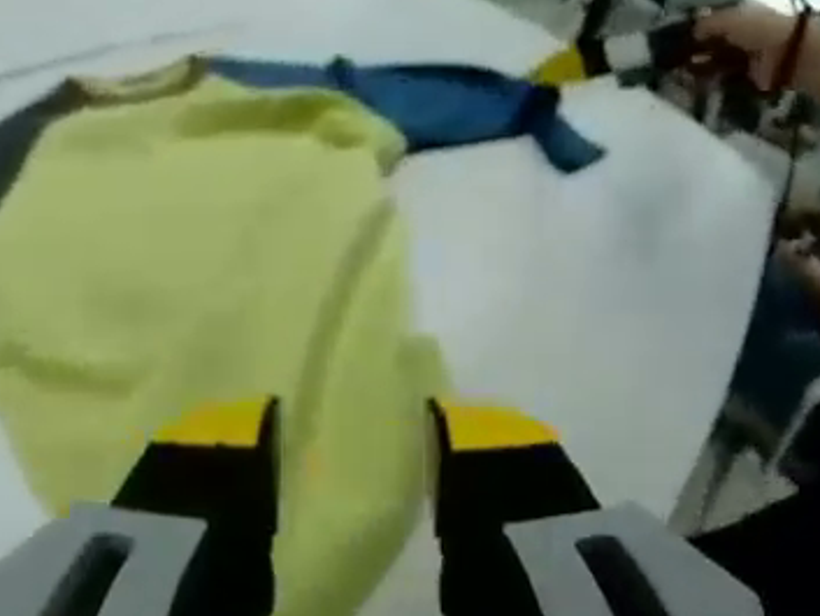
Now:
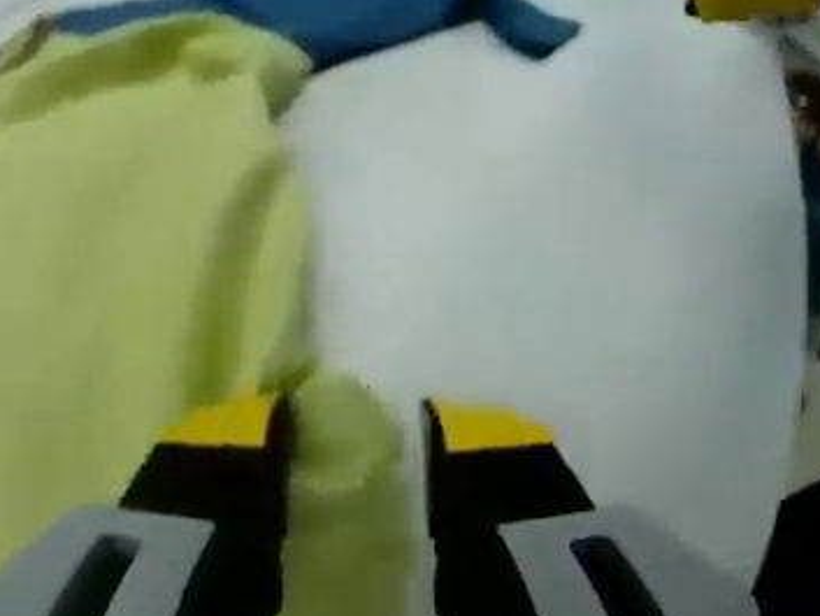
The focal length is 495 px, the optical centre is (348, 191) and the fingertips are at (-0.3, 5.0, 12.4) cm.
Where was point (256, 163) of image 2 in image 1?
[371, 222]
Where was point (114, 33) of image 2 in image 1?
[272, 92]
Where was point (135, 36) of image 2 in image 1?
[288, 98]
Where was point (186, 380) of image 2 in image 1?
[308, 367]
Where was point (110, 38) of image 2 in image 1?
[268, 95]
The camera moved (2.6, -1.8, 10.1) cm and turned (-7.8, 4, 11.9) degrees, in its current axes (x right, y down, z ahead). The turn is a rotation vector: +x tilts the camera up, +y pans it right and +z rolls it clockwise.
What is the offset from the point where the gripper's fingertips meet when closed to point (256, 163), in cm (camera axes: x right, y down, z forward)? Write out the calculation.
Same point in image 1: (371, 222)
Lens distortion: small
Without the rotation = (371, 222) rotated by (7.8, -4, -11.9) degrees = (336, 153)
Parallax in x = 336 - 256 = 80 px
Pixels from centre = 336 - 348 = -12 px
Depth = (focal length * move right - pixels from centre * move ahead) / parallax = (495 * 2.6 - (-12) * 10.1) / 80 = (1287 - (-121.2)) / 80 = 1408.2 / 80 = 17.6 cm
Right of the camera = (x - centre x) * depth / focal length = (256 - 348) * 17.6 / 495 = -3.3 cm
Down from the camera = (y - centre y) * depth / focal length = (163 - 191) * 17.6 / 495 = -1.0 cm
Offset = (right, down, depth) - fingertips = (-3.3, -1.0, 17.6) - (-0.3, 5.0, 12.4) = (-3.0, -6.0, 5.2) cm
Between the fingers? no
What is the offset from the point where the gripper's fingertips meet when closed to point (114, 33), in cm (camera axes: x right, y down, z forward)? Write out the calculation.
Same point in image 1: (272, 92)
Lens distortion: too large to triangulate
Estimated depth ~ 23.9 cm
Right of the camera ~ -12.8 cm
Down from the camera ~ -8.6 cm
Offset = (right, down, depth) - fingertips = (-12.8, -8.6, 23.9) - (-0.3, 5.0, 12.4) = (-12.5, -13.6, 11.5) cm
Between the fingers? no
